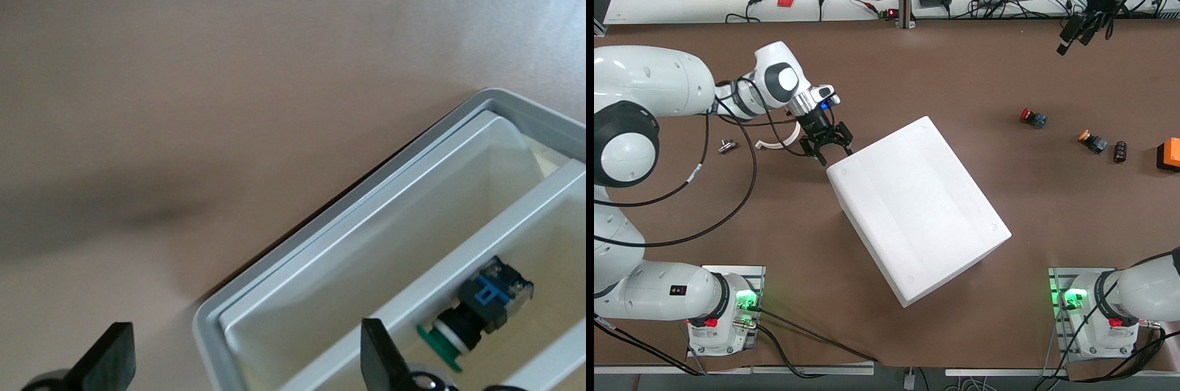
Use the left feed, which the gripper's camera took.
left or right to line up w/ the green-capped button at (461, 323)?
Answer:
Right
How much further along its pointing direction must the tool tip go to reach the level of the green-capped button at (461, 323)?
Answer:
94 mm
